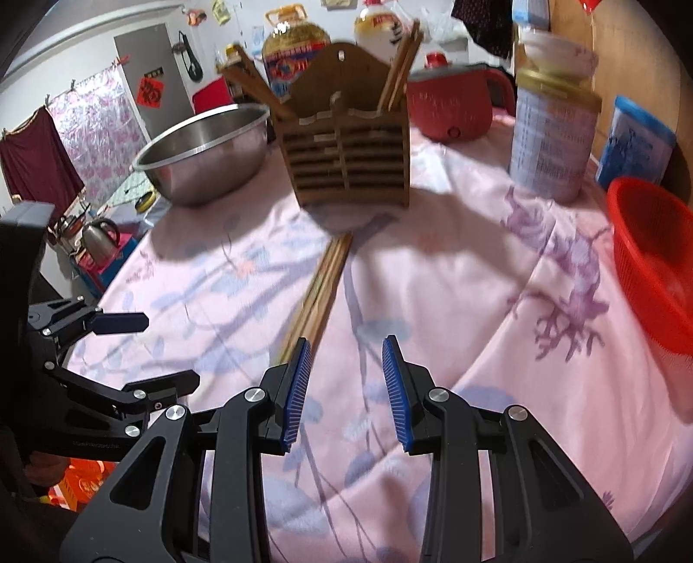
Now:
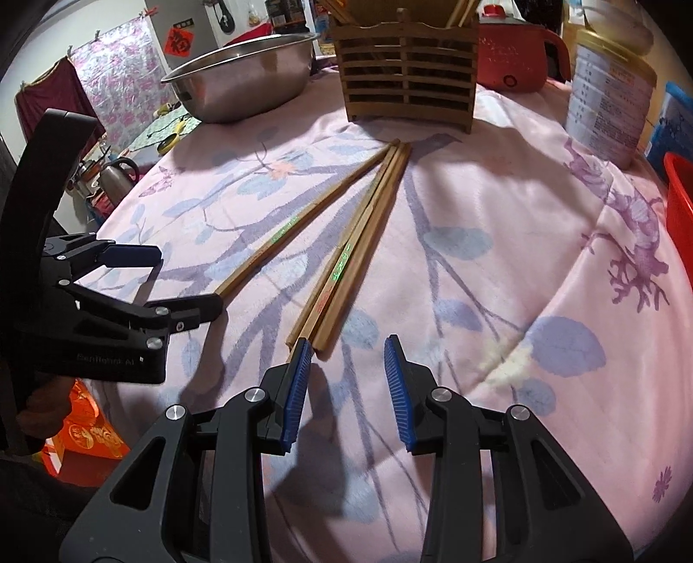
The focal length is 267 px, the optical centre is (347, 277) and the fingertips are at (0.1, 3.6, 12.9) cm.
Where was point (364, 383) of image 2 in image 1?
[315, 447]
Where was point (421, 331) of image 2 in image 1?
[354, 408]
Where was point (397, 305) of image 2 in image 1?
[335, 390]
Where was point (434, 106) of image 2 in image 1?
[372, 189]
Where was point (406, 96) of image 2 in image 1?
[346, 182]
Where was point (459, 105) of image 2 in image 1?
[395, 185]
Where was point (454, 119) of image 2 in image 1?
[392, 198]
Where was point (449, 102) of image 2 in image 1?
[385, 184]
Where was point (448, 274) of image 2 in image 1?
[374, 362]
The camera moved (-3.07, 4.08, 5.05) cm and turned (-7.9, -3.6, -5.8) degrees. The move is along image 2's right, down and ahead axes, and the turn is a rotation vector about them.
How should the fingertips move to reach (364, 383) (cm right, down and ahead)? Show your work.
In image 1: (315, 447)
Lens distortion: too large to triangulate
Estimated depth: about 12.0 cm
Right of the camera: about 0.8 cm
Down from the camera: about 5.0 cm
From the fingertips = (right, down, depth) - fingertips = (0.8, 5.0, 12.0) - (0.1, 3.6, 12.9) = (0.7, 1.4, -0.9) cm
Is that point where the fingertips would close? maybe
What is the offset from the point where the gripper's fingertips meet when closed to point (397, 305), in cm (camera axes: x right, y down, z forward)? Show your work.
In image 1: (335, 390)
Lens distortion: small
Corrected for the turn = (335, 390) rotated by (7.9, 3.6, 5.8) degrees = (343, 348)
Disparity in x = 343 - 397 = -54 px
Pixels from centre = 343 - 347 = -4 px
Depth = (focal length * move right - pixels from centre * move ahead) / disparity = (267 * (-3.07) - (-4) * 5.05) / (-54) = (-819.69 - (-20.2)) / (-54) = -799.49 / (-54) = 14.8 cm
Right of the camera = (x - centre x) * depth / focal length = (397 - 347) * 14.8 / 267 = 2.8 cm
Down from the camera = (y - centre y) * depth / focal length = (305 - 277) * 14.8 / 267 = 1.6 cm
From the fingertips = (right, down, depth) - fingertips = (2.8, 1.6, 14.8) - (0.1, 3.6, 12.9) = (2.7, -2.0, 1.9) cm
Is that point where the fingertips would close? no
